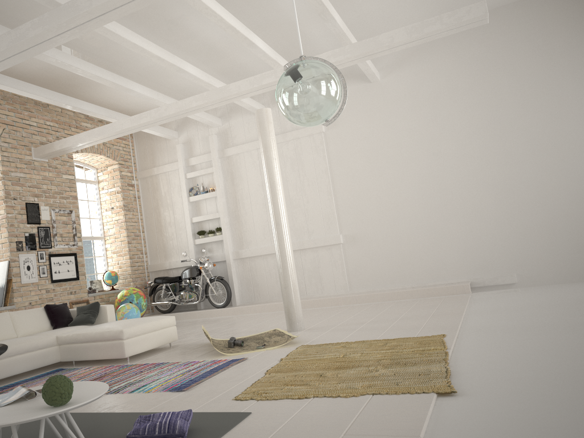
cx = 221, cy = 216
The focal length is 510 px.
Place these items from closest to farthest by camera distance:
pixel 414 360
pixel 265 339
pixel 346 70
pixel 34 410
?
1. pixel 34 410
2. pixel 414 360
3. pixel 265 339
4. pixel 346 70

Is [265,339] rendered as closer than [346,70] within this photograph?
Yes

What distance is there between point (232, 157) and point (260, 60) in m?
2.24

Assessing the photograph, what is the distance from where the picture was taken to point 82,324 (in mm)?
7264

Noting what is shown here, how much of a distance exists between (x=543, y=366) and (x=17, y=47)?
17.8 ft

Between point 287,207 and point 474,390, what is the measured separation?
7392mm

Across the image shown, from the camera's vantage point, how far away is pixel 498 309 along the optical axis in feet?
20.9

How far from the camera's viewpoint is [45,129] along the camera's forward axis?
9844mm

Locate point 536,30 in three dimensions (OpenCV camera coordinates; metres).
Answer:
(5.27, -3.11, 8.50)

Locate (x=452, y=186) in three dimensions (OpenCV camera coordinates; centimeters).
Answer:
(410, -54, 903)

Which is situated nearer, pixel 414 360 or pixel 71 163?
pixel 414 360

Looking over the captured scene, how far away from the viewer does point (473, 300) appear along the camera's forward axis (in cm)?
771

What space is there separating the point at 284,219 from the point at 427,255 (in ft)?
12.1

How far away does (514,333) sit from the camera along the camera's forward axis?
4.76m

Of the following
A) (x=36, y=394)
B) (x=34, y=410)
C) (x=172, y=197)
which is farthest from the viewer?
(x=172, y=197)

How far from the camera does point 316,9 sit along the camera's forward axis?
21.6 ft

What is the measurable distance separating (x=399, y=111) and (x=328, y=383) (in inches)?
277

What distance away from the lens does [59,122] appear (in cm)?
1020

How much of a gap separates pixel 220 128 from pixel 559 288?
22.8 ft

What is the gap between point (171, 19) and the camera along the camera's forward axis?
7658mm

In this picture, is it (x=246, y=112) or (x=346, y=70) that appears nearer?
(x=346, y=70)

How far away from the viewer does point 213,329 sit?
8.46m

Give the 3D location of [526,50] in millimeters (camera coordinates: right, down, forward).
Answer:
(5133, -2794, 8563)
